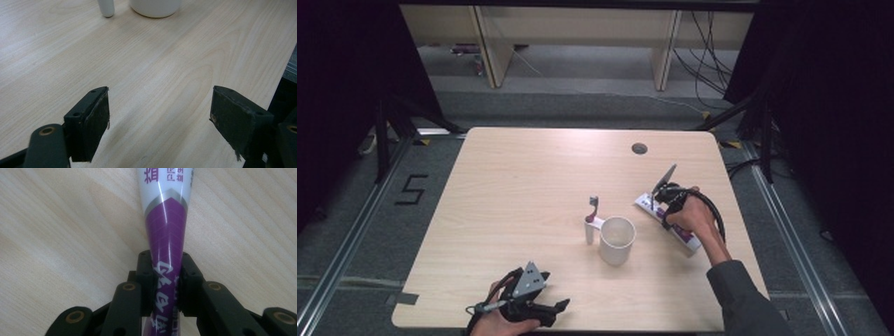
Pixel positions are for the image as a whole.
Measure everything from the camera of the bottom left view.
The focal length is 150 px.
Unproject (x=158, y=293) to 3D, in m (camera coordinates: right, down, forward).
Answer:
(0.005, 0.021, 0.078)

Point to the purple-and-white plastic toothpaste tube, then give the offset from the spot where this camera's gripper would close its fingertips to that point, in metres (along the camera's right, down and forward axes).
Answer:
(165, 220), offset (-0.001, -0.022, -0.039)

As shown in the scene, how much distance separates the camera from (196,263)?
0.116 m

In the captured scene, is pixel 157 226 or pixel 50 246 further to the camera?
pixel 50 246

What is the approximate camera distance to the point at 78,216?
0.107 metres

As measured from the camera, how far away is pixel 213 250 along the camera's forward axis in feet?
0.375

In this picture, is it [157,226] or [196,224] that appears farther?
[196,224]

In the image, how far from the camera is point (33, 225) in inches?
4.20

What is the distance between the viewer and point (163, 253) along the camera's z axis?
0.248 feet

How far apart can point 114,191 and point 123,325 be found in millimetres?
87

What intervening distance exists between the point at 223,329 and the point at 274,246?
0.102 metres

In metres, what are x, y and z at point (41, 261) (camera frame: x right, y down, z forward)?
(-0.079, 0.007, 0.112)

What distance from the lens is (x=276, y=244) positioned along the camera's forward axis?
0.377 feet

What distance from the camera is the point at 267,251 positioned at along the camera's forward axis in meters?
0.116

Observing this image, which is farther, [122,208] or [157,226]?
[122,208]

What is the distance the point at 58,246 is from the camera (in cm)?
11.0

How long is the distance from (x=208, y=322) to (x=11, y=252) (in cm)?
13.6

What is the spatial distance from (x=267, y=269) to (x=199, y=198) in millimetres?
79
